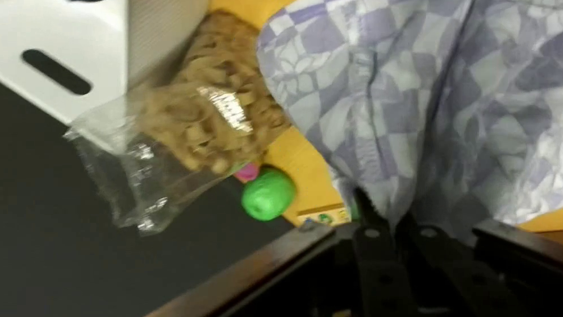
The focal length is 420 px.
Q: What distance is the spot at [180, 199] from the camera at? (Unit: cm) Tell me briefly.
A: The depth of the spot at [180, 199] is 40.6 cm.
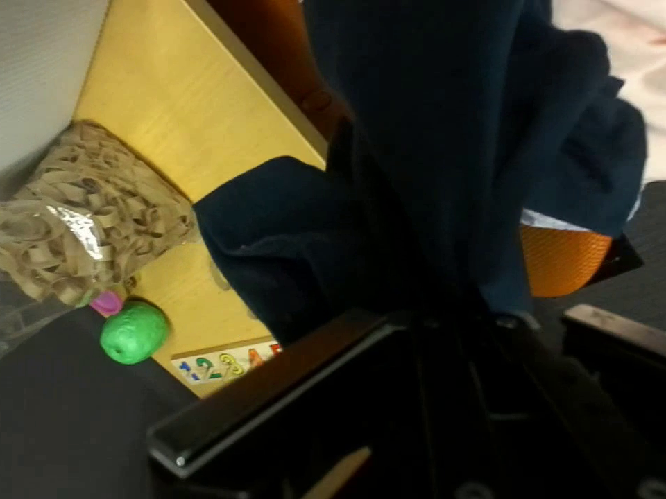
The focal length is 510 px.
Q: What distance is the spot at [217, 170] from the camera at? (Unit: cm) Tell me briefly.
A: The depth of the spot at [217, 170] is 54.1 cm.
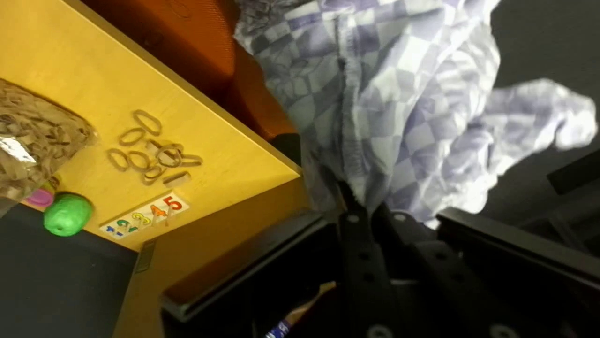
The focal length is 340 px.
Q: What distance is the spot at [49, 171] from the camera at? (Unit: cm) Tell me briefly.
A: The depth of the spot at [49, 171] is 50.9 cm.
